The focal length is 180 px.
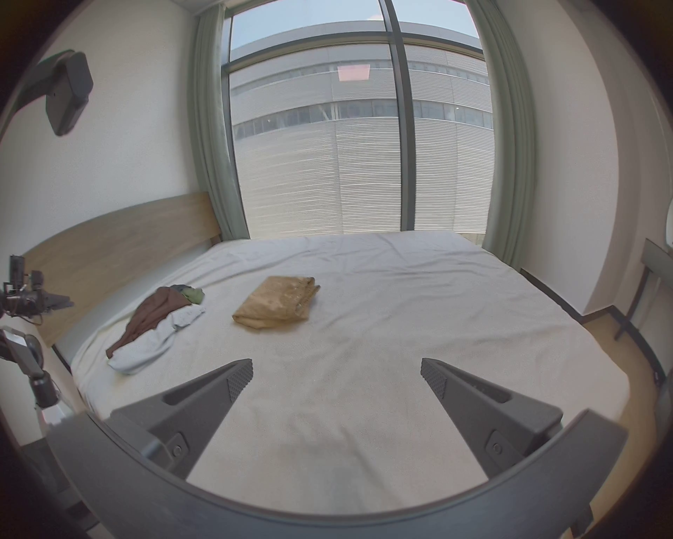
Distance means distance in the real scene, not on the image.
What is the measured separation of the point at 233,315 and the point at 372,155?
1347 mm

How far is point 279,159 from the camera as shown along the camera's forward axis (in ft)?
4.171

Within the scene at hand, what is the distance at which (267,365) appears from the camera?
378mm

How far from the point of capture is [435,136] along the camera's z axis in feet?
3.367

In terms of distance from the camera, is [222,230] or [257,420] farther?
[222,230]

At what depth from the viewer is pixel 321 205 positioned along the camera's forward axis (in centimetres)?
138.7

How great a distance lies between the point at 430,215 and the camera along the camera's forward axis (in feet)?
4.227

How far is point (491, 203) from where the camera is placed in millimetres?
1047

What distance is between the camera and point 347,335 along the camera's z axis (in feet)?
1.460

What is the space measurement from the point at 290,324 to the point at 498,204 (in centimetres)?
153.3

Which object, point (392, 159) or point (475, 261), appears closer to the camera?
point (475, 261)

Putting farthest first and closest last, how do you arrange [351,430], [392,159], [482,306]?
[392,159], [482,306], [351,430]

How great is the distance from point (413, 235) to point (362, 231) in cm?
42.0

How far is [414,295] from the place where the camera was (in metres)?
0.572

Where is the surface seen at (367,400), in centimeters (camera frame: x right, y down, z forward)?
(5.9, 23.9, 28.7)

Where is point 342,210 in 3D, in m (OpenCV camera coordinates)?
(0.051, -0.467, 1.388)

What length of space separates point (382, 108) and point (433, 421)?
167.0 centimetres

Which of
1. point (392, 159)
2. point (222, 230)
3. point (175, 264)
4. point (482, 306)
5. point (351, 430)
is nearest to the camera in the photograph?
point (351, 430)

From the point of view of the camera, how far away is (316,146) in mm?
1209

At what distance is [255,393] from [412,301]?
493mm

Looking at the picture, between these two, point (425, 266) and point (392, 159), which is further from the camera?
point (392, 159)

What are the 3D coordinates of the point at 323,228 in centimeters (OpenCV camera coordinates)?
(-9.8, -34.0, 145.2)

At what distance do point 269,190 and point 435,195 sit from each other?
51.86 inches
